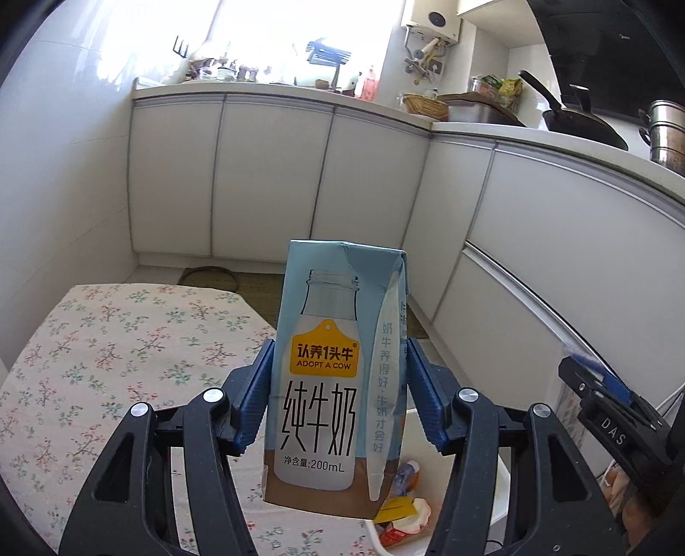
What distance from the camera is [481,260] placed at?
657mm

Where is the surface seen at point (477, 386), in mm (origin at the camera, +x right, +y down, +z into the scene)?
(368, 294, 613)

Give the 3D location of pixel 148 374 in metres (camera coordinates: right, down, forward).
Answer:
(-0.284, 0.139, 0.292)

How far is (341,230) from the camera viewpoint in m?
1.038

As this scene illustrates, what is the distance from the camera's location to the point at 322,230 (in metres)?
1.024

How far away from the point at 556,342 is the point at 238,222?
1051mm

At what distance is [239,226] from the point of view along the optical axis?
94.4 centimetres

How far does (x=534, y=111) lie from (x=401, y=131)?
78.4cm

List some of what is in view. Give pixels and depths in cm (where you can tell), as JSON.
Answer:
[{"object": "floral cloth", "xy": [107, 342]}, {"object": "pale blue milk carton", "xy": [330, 377], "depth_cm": 9.3}]

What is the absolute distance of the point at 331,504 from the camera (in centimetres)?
7.2

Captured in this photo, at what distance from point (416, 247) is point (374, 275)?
954 mm

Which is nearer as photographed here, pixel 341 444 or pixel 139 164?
pixel 341 444

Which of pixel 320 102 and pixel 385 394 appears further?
pixel 320 102

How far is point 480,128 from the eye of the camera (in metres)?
0.610

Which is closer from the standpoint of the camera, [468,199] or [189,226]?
[468,199]

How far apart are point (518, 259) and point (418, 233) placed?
0.501 meters

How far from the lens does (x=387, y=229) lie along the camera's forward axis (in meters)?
1.075

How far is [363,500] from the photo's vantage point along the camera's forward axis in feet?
0.243
